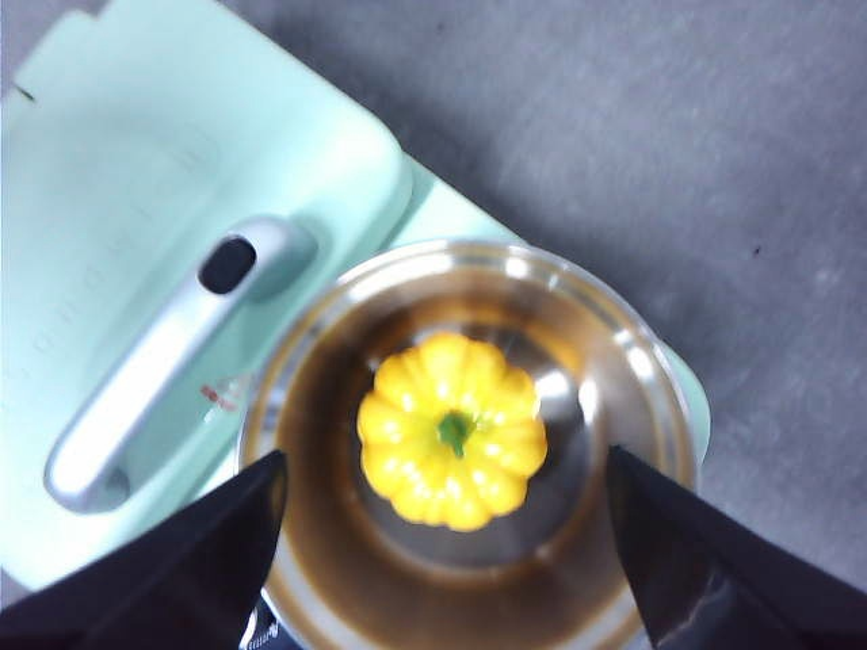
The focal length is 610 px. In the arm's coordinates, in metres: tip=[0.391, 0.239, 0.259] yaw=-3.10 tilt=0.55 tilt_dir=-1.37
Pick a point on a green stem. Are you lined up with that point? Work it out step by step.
Green stem: at (455, 427)
Where the gripper would land: (472, 451)
Error right in the picture ~ -0.006 m
Error up in the picture ~ 0.009 m
Picture right, in the arm's axes = (cos(yaw), sin(yaw)) = (cos(-3.10), sin(-3.10)) = (-0.999, -0.042)
Picture up, in the arm's axes = (-sin(yaw), cos(yaw)) = (0.042, -0.999)
Move = error right * picture right + error up * picture up = -0.006 * (-0.999, -0.042) + 0.009 * (0.042, -0.999) = (0.006, -0.009) m
New position = tip + move = (0.391, 0.239) + (0.006, -0.009) = (0.397, 0.230) m
Distance to move = sqrt(0.006**2 + (-0.009)**2) = 0.011 m
Lined up (within 0.02 m)? 0.011 < 0.02, so yes
